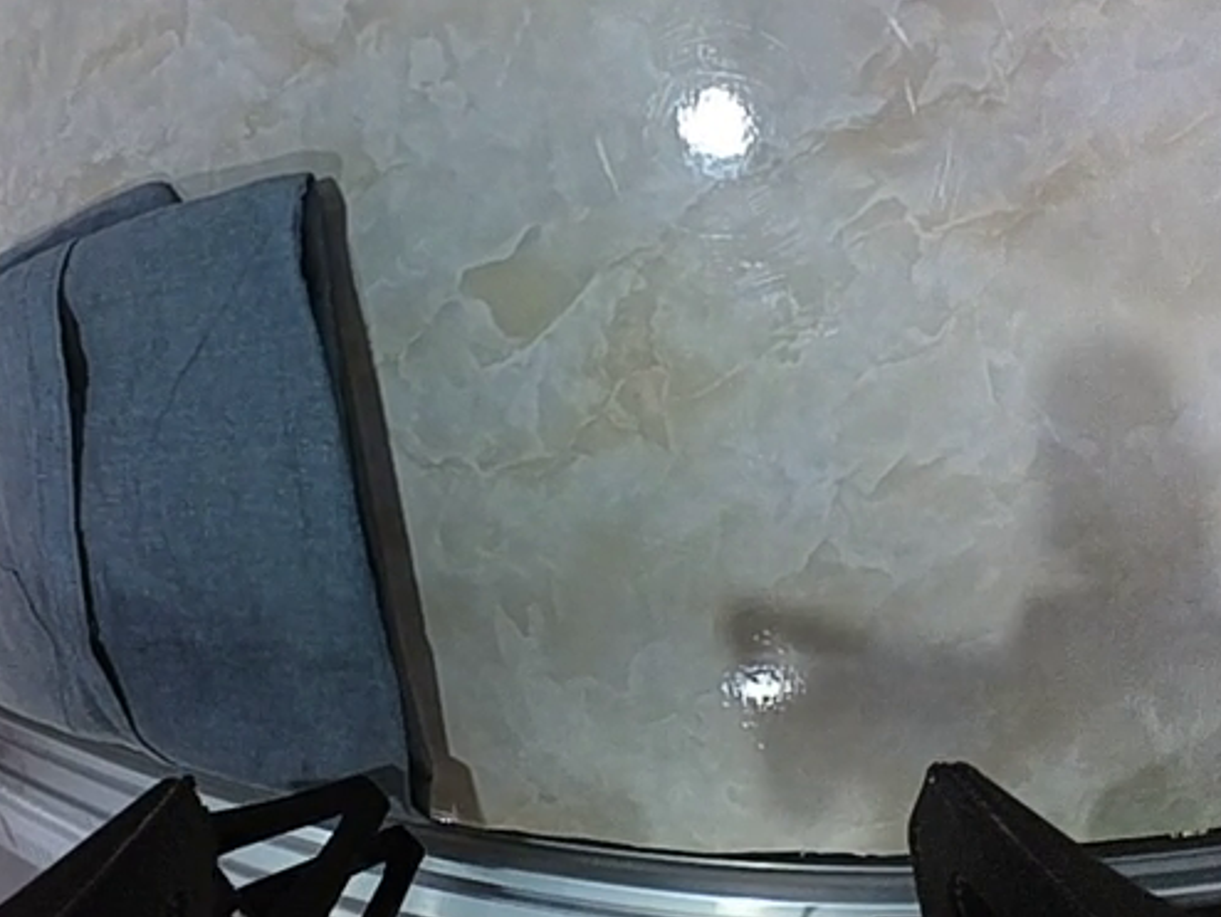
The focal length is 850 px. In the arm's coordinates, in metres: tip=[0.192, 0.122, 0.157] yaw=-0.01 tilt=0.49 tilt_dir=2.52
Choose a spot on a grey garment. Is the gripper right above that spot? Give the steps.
Grey garment: at (213, 540)
Spot straight below the gripper: (774, 506)
Gap right in the image ≈ -0.183 m
Gap up in the image ≈ -0.022 m
Image right, in the arm's axes = (cos(yaw), sin(yaw)) = (cos(-0.01), sin(-0.01)) = (1.000, -0.010)
Image up, in the arm's axes = (-sin(yaw), cos(yaw)) = (0.010, 1.000)
Move = gap right × image right + gap up × image up = -0.183 × (1.000, -0.010) + (-0.022) × (0.010, 1.000) = (-0.183, -0.020) m
Goal = tip + move = (0.192, 0.122) + (-0.183, -0.020) = (0.009, 0.102) m
Length of the move = √((-0.183)² + (-0.020)²) = 0.184 m
Lined up (within 0.02 m)? 0.184 ≥ 0.02, so no
